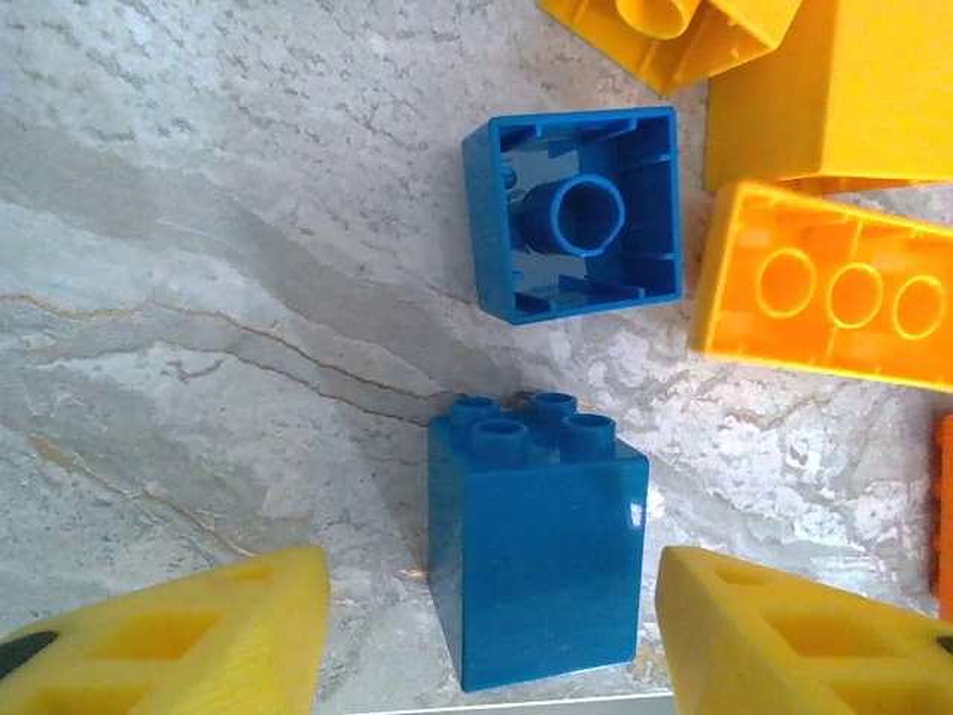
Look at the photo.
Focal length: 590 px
Question: Does a band rising from the image's bottom edge touch the blue brick at column 538, row 490 before it touches the yellow lego at column 845, row 110?
Answer: Yes

Question: Suppose wrapping paper unrolled sideways across the frame reached the blue brick at column 538, row 490 first and the yellow lego at column 845, row 110 second. Which edge, right or left, did it start at?
Answer: Left

Question: Suppose a robot labels objects in order along a horizontal pass, and the yellow lego at column 845, row 110 gets an earlier label than the blue brick at column 538, row 490. Did it start at the left or right?
Answer: Right

